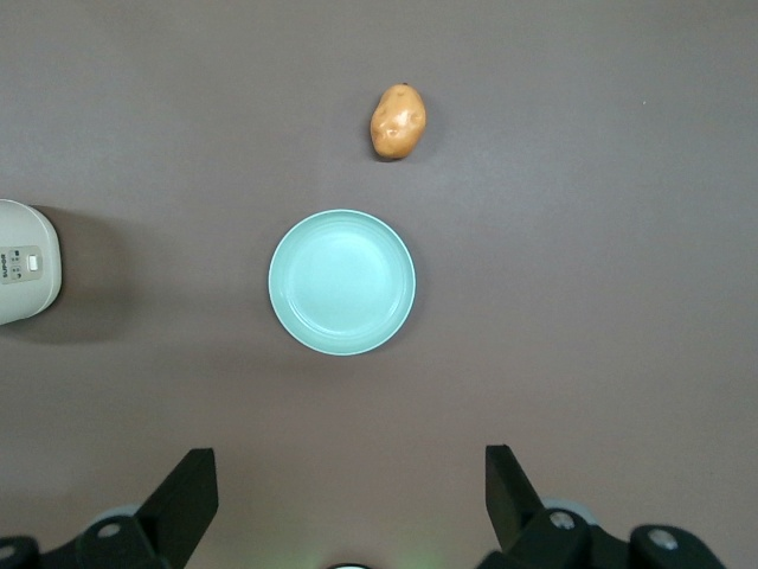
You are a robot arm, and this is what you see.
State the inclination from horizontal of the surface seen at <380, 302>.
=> 4 deg.
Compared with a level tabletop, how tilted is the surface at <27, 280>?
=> 88 deg.
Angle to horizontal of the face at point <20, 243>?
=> 86 deg.
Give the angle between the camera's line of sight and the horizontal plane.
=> 83 deg.
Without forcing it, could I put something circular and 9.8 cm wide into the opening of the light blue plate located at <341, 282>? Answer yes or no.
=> Yes.
